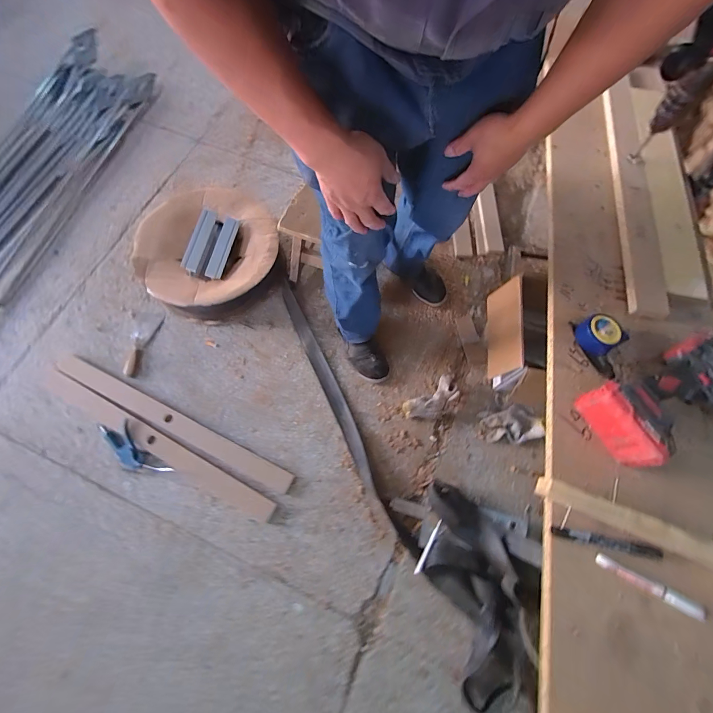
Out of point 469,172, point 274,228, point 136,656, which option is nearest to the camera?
point 469,172

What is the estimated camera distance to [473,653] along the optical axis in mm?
766

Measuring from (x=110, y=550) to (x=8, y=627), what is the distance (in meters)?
0.245

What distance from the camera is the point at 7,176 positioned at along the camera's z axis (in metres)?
1.227

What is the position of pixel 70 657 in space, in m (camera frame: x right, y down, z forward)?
(-0.636, 0.670, 0.768)

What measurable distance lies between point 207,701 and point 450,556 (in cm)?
61.0

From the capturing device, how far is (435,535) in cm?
83.5

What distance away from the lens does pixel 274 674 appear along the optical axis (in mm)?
767

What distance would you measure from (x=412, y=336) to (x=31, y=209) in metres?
1.380

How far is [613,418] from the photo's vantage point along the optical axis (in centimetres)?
47.4

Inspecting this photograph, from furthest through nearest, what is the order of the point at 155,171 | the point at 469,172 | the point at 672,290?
the point at 155,171 → the point at 672,290 → the point at 469,172

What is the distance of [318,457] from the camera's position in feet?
3.032

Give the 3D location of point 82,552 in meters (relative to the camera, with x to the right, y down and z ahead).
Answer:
(-0.671, 0.481, 0.844)

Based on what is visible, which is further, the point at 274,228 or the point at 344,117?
the point at 274,228

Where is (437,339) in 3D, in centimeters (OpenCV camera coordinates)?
(24.1, -5.2, 102.7)

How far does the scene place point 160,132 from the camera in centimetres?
130.8

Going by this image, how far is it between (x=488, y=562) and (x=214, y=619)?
0.653 meters

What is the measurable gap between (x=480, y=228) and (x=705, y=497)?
871mm

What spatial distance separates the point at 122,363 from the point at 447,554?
1029 mm

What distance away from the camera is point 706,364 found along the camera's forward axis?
0.502 m

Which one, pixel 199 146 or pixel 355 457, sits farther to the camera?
pixel 199 146

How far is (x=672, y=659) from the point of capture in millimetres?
431

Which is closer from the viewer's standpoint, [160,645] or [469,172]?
[469,172]
